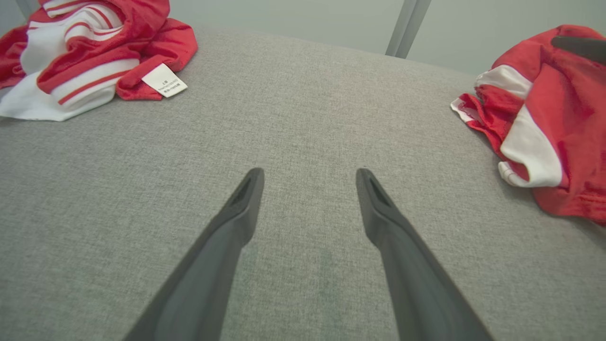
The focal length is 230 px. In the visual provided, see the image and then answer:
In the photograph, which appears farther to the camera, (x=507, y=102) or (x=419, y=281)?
(x=507, y=102)

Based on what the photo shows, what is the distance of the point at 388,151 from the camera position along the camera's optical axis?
0.655ft

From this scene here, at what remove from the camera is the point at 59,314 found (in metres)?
0.106

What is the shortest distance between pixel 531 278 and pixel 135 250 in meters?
0.245

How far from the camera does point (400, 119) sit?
234 mm

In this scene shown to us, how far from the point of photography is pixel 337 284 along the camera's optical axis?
0.130m

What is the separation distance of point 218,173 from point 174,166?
0.102 ft

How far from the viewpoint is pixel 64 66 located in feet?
0.565

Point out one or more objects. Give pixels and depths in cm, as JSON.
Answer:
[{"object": "garment", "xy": [558, 119], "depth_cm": 19.0}]

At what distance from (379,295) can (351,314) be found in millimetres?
20

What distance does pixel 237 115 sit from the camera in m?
0.204

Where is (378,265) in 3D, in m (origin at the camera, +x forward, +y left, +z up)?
(0.139, -0.045, -0.060)

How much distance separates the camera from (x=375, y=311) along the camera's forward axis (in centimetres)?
12.5

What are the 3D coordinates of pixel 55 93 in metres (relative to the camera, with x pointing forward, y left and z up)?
(0.170, 0.192, 0.055)

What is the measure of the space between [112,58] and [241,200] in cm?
20.2

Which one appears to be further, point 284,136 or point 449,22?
point 449,22

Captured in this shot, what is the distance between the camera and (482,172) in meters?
0.199

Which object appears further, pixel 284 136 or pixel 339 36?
pixel 339 36
